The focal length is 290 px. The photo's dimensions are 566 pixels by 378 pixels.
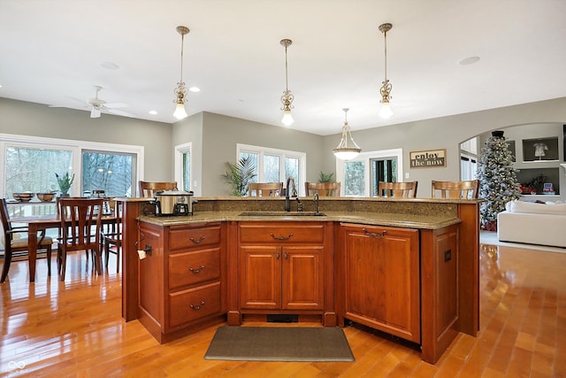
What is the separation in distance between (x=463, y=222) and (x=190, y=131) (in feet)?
17.4

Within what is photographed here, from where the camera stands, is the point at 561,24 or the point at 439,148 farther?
the point at 439,148

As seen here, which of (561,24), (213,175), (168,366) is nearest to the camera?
(168,366)

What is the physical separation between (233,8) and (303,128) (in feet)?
16.2

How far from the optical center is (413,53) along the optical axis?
3.32m

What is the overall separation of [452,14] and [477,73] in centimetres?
170

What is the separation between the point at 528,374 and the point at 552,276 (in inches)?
101

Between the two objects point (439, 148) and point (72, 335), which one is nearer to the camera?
point (72, 335)

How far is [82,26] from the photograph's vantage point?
8.98 feet

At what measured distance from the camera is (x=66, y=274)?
3.67 m

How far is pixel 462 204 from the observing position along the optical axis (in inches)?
85.9

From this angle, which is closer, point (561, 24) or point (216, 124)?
point (561, 24)

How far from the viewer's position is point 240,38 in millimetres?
3000

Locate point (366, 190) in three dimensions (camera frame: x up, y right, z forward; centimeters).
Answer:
(-5, 219, 763)

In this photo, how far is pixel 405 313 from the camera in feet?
6.33

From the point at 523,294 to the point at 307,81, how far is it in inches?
141

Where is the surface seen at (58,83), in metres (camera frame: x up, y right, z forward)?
(1.52, -3.24, 4.21)

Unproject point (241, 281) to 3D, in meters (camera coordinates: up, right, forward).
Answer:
(-0.74, -0.33, 2.32)

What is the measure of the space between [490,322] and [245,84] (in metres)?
3.98

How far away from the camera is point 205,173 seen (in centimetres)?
570

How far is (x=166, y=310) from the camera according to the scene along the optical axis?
2043mm

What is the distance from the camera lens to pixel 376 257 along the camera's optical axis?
2051 mm

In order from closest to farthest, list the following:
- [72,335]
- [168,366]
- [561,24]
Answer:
[168,366] → [72,335] → [561,24]
